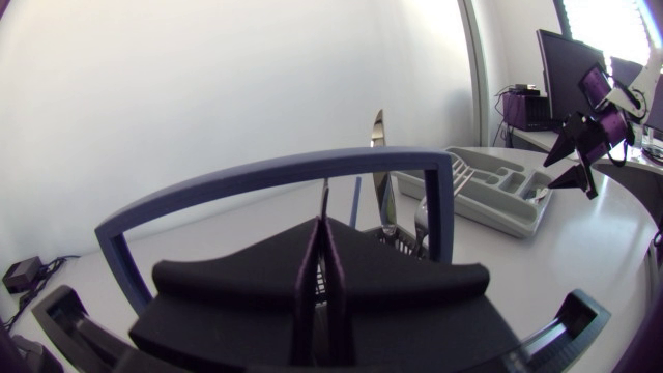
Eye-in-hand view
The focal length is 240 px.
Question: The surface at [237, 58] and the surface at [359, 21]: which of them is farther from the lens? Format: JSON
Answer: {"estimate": "surface at [359, 21]"}

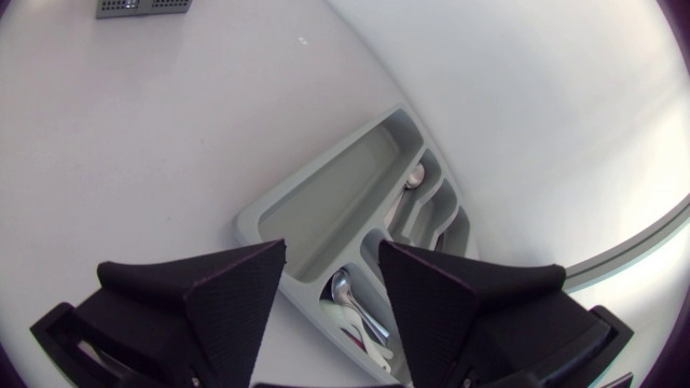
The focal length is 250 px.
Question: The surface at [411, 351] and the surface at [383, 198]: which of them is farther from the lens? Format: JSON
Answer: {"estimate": "surface at [383, 198]"}

